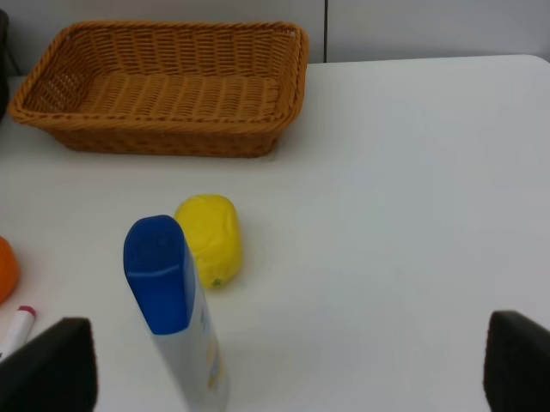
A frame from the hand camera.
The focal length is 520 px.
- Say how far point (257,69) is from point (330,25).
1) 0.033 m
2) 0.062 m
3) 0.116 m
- 3) 0.116 m
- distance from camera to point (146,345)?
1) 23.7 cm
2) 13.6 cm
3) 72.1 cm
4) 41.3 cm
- 4) 41.3 cm
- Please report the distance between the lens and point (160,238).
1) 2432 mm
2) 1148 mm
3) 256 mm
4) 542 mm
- 3) 256 mm
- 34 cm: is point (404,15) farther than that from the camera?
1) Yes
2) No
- 1) Yes
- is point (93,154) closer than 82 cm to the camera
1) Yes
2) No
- 1) Yes
